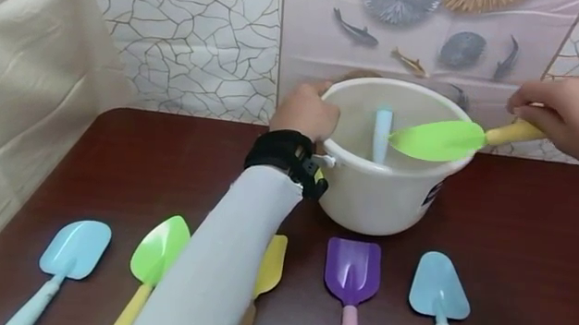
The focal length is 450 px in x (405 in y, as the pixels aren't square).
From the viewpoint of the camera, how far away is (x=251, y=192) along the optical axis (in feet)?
1.42

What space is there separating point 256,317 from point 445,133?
0.32 metres

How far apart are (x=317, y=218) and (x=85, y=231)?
0.31m

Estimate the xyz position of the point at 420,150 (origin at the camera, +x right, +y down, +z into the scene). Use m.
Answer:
(0.138, -0.014, 0.470)

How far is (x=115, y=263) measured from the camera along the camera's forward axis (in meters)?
0.60

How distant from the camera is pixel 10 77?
0.55m

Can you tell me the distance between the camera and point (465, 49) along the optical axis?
2.020ft

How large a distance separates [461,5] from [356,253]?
39.0 centimetres

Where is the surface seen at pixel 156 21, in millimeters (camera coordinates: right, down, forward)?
(-199, -234, 648)

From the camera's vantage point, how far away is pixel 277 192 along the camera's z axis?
0.45 meters

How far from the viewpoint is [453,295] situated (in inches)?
22.84

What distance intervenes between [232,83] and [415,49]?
1.022 feet

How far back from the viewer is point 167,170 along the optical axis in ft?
2.41

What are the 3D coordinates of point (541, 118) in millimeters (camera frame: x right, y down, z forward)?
(201, -39, 353)

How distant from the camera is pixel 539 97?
13.67 inches

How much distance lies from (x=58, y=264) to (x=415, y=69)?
0.56 metres

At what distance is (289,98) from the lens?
55.9cm

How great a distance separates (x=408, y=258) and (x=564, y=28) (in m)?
0.40
